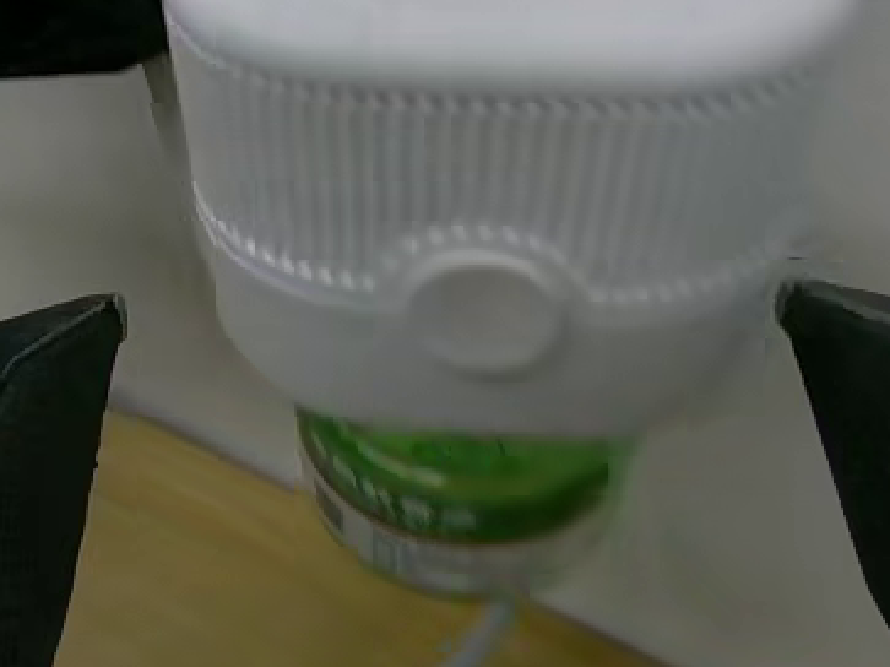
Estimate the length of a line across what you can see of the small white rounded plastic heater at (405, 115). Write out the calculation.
True span ≈ 5.1 cm
Edge pixels: (185, 115), (812, 115)
Span in the image = 812 - 185 = 627 px
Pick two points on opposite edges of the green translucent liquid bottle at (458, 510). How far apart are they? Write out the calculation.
True span ≈ 3.7 cm
Edge pixels: (317, 498), (602, 524)
Span in the image = √((602 - 317)² + (524 - 498)²) = 286 px
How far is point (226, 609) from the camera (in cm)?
31.5
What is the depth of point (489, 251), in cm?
7.6
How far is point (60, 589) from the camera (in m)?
0.082
